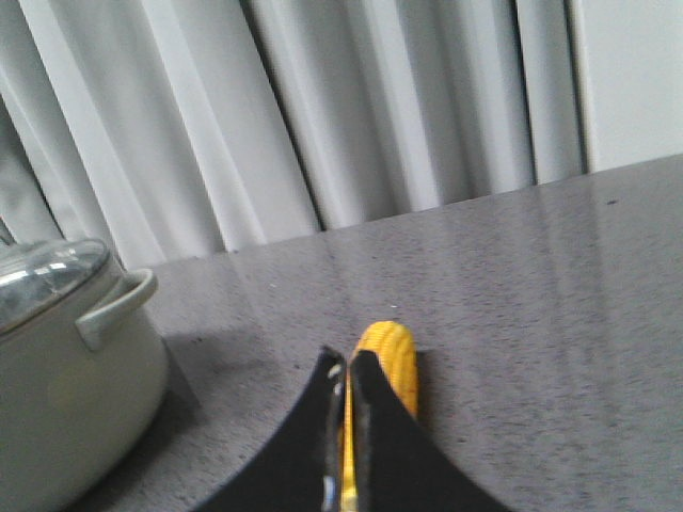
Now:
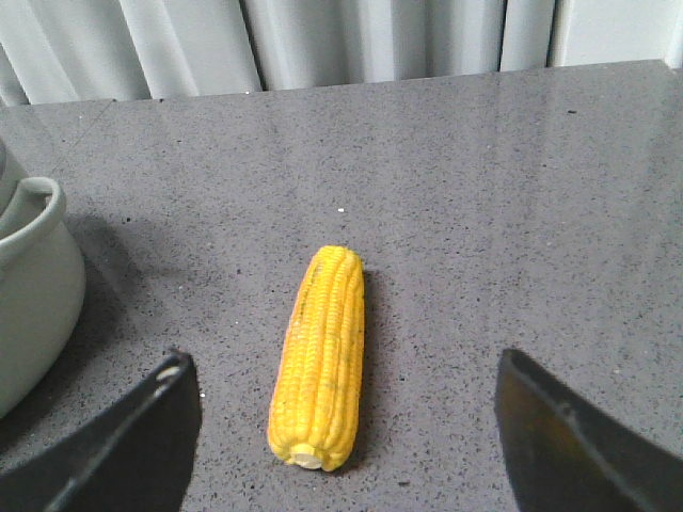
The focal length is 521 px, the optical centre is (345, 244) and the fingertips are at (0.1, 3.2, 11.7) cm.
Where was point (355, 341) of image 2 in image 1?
[407, 397]
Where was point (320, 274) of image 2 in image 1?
[370, 342]
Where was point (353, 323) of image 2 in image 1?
[403, 381]
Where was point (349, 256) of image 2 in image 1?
[399, 328]
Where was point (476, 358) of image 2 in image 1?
[539, 414]
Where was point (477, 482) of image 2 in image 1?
out of view
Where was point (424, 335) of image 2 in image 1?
[482, 399]
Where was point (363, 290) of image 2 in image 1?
[414, 359]
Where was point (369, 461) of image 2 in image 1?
out of view
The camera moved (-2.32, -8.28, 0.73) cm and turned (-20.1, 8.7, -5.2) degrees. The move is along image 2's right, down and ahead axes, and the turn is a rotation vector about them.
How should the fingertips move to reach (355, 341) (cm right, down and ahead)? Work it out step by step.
Same point in image 1: (407, 397)
Lens distortion: small
Without the rotation = (407, 397) rotated by (20.1, -8.7, 5.2) degrees = (321, 211)
Parallax in y = 211 − 341 = -130 px
Pixels from centre = 211 − 244 = -33 px
Depth = (focal length × move down − pixels from centre × move ahead) ÷ parallax = (521 × (-8.28) − (-33) × 0.73) ÷ (-130) = (-4313.88 − (-24.09)) ÷ (-130) = -4289.79 ÷ (-130) = 33.0 cm
Right of the camera = (x − centre x) × depth ÷ focal length = (355 − 345) × 33.0 ÷ 521 = 0.6 cm
Down from the camera = (y − centre y) × depth ÷ focal length = (341 − 244) × 33.0 ÷ 521 = 6.1 cm
From the fingertips = (right, down, depth) − fingertips = (0.6, 6.1, 33.0) − (0.1, 3.2, 11.7) = (0.5, 2.9, 21.3) cm
If I closed now, would that point be between the fingertips? no
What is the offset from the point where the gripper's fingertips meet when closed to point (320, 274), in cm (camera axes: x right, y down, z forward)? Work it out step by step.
Same point in image 1: (370, 342)
Lens distortion: small
Without the rotation = (370, 342) rotated by (20.1, -8.7, 5.2) degrees = (289, 155)
Parallax in y = 155 − 274 = -119 px
Pixels from centre = 155 − 244 = -89 px
Depth = (focal length × move down − pixels from centre × move ahead) ÷ parallax = (521 × (-8.28) − (-89) × 0.73) ÷ (-119) = (-4313.88 − (-64.97)) ÷ (-119) = -4248.91 ÷ (-119) = 35.7 cm
Right of the camera = (x − centre x) × depth ÷ focal length = (320 − 345) × 35.7 ÷ 521 = -1.7 cm
Down from the camera = (y − centre y) × depth ÷ focal length = (274 − 244) × 35.7 ÷ 521 = 2.1 cm
From the fingertips = (right, down, depth) − fingertips = (-1.7, 2.1, 35.7) − (0.1, 3.2, 11.7) = (-1.8, -1.1, 24.0) cm
If I closed now, would that point be between the fingertips? no
